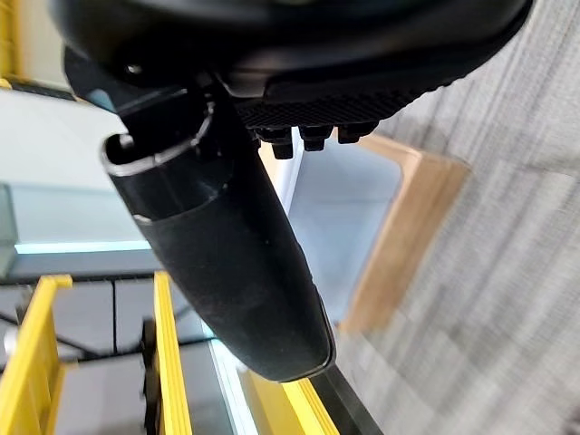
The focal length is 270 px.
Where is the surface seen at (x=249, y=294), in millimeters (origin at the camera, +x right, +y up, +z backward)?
(-9, -16, -64)

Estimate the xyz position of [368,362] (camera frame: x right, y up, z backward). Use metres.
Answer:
(0.247, -0.427, -0.851)

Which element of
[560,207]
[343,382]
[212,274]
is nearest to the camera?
[212,274]

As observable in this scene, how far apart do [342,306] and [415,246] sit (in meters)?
0.22

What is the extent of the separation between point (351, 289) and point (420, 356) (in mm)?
294

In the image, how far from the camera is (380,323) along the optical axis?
2.312ft

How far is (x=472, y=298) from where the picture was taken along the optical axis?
0.60m

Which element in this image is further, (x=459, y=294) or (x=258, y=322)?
(x=459, y=294)

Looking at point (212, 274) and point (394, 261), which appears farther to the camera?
point (394, 261)

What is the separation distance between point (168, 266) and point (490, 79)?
30.20 inches

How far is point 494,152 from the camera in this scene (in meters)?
0.57

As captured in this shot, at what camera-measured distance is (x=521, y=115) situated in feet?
1.75

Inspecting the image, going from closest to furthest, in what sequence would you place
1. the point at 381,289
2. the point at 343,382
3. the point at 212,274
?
the point at 212,274, the point at 381,289, the point at 343,382

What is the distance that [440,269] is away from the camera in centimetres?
66.2

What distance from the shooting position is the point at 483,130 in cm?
59.4

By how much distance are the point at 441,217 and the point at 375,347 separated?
17.80 inches

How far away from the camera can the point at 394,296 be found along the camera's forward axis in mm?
679

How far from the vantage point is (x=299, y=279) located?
2.84 inches

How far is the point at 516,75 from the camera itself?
543mm

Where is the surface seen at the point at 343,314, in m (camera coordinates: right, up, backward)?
(0.127, -0.208, -0.633)

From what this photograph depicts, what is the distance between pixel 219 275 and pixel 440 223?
0.67 meters

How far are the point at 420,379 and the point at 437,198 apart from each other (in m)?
0.47
